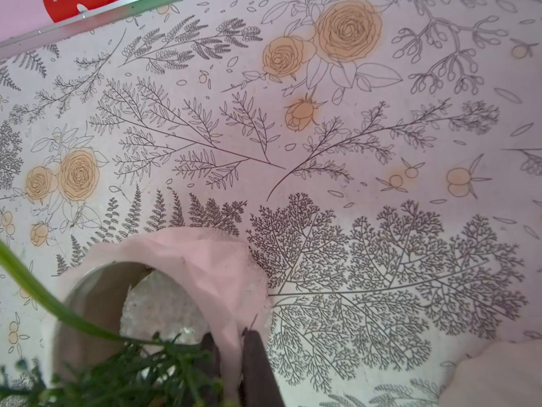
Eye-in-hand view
Comparing pixel (185, 3) with pixel (527, 245), the object at greater depth is pixel (185, 3).
The z-distance from the camera to pixel (234, 168) is 0.173 metres.
The distance between the camera and pixel (508, 151) comes out to 0.161 metres.
The depth of pixel (62, 132) is 0.190 metres.
The distance between the lens and pixel (411, 19) is 0.171 metres.
